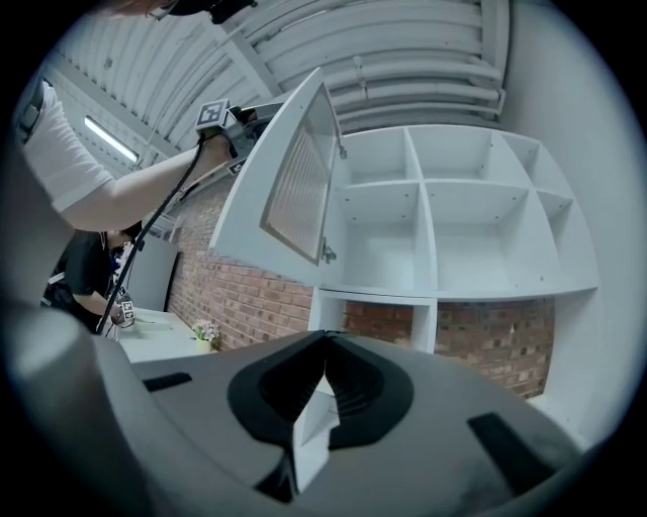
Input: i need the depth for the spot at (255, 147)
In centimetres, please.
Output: 20 centimetres
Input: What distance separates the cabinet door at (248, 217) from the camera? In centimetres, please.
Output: 19 centimetres
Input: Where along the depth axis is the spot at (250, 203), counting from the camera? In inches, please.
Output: 8 inches
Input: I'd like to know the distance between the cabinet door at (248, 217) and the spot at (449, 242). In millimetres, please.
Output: 679 millimetres
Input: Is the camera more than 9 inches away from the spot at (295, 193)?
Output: yes
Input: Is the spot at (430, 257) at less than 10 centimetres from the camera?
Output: no
